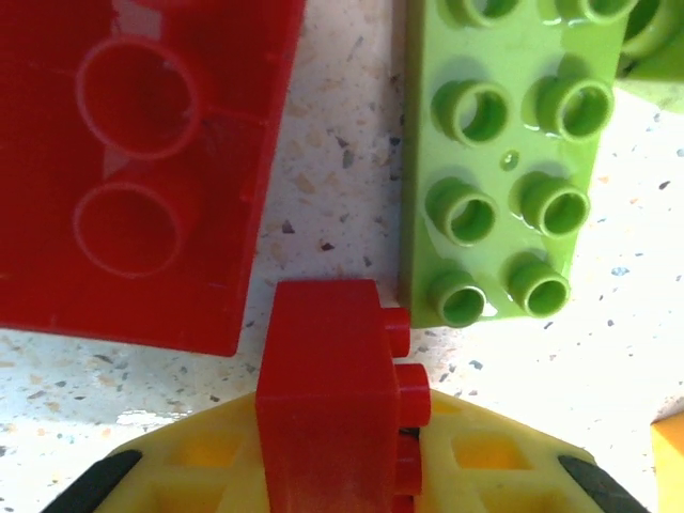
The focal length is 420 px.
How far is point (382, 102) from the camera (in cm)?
7.0
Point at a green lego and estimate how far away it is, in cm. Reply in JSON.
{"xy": [509, 77], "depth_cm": 6.1}
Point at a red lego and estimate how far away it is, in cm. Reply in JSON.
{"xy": [336, 400], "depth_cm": 5.5}
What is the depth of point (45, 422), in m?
0.089
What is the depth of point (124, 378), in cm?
8.7
